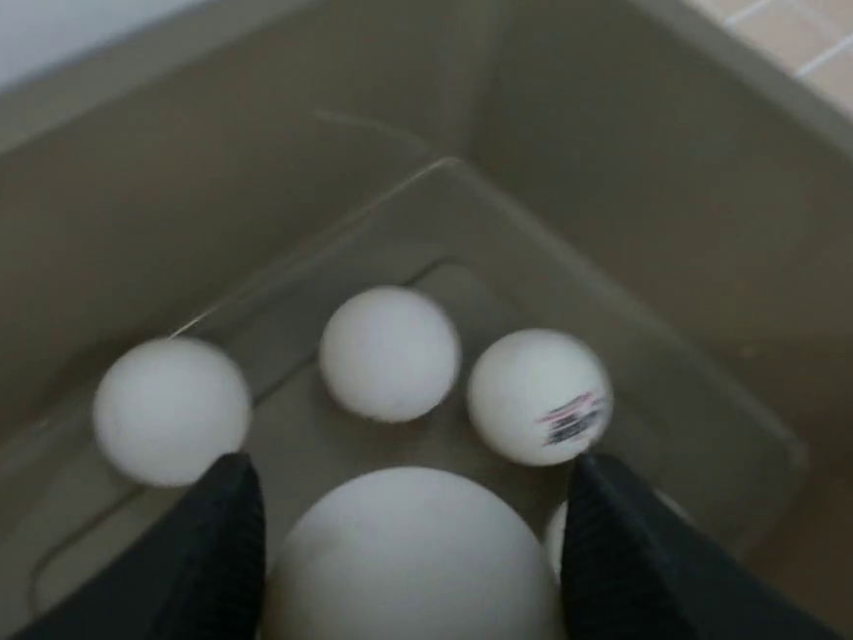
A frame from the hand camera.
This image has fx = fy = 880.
width of the plain white ball near [390, 350] in scene (millimeters) ... 43
the plain white ball near [390, 350] depth (millimeters) ... 258
